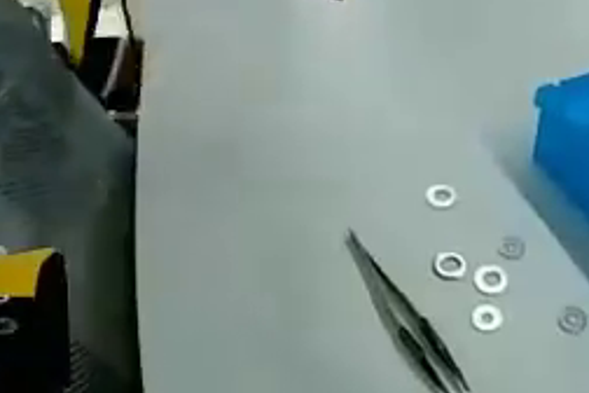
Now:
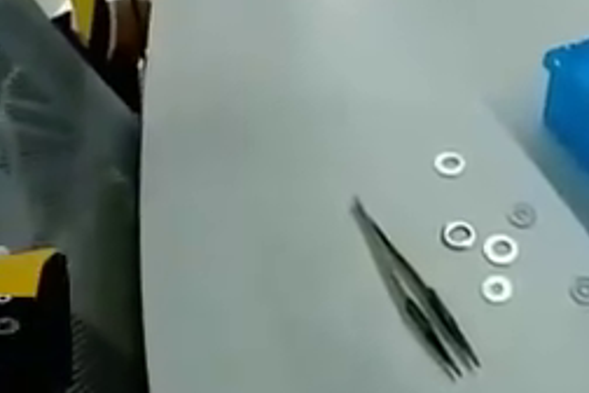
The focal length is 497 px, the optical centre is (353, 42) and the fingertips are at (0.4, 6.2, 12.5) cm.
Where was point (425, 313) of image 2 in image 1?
[418, 341]
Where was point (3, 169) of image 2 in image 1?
out of view
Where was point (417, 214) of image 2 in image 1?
[409, 244]
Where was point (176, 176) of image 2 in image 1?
[172, 200]
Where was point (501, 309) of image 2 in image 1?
[491, 337]
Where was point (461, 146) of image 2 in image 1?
[452, 179]
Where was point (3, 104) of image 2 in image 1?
out of view
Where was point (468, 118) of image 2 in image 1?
[459, 152]
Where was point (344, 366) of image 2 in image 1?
[338, 391]
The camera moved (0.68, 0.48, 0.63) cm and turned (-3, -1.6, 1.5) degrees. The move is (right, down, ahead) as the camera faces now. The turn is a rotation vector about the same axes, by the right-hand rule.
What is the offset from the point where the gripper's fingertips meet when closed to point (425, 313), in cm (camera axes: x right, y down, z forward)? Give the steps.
In image 1: (418, 341)
Lens distortion: too large to triangulate
Depth ~ 21.7 cm
Right of the camera ~ 3.5 cm
Down from the camera ~ 13.3 cm
From the fingertips = (right, down, depth) - fingertips = (3.5, 13.3, 21.7) - (0.4, 6.2, 12.5) = (3.1, 7.1, 9.2) cm
Would the fingertips close on that exact spot? no
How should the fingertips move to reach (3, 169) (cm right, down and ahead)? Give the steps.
In image 1: out of view, so can't triangulate
Depth ~ 23.4 cm
Right of the camera ~ -20.7 cm
Down from the camera ~ 7.5 cm
From the fingertips = (right, down, depth) - fingertips = (-20.7, 7.5, 23.4) - (0.4, 6.2, 12.5) = (-21.1, 1.3, 10.9) cm
Would the fingertips close on that exact spot? no
